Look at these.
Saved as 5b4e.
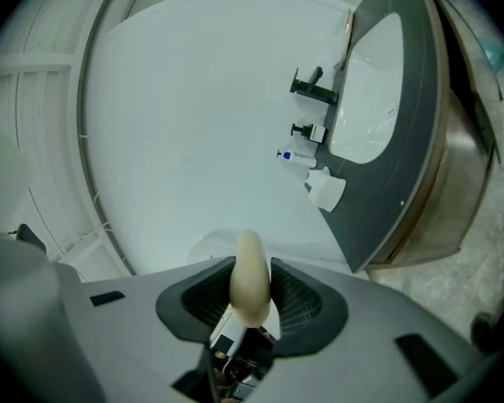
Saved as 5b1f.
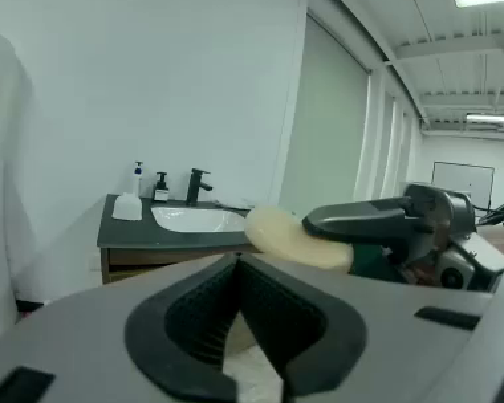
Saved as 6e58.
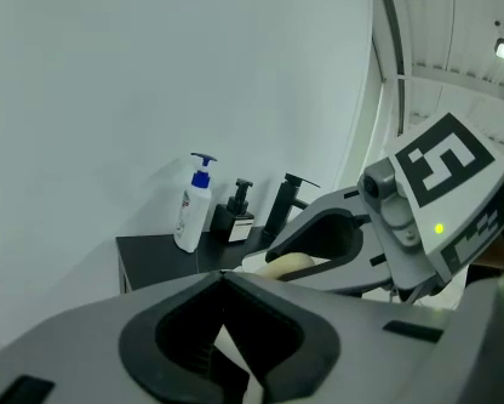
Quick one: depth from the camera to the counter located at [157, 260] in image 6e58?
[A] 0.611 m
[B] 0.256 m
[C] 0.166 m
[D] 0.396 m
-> B
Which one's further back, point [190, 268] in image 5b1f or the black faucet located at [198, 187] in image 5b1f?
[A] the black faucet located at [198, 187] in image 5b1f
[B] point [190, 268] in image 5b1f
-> A
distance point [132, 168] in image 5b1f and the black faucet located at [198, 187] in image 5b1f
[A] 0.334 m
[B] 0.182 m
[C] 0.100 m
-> A
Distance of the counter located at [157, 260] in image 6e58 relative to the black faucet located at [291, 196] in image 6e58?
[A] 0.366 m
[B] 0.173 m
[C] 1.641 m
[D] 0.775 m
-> A
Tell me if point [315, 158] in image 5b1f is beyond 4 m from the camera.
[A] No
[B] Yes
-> A
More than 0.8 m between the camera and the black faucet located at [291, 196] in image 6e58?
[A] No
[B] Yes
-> A
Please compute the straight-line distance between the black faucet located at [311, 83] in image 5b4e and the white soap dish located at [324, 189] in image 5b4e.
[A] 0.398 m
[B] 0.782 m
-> A
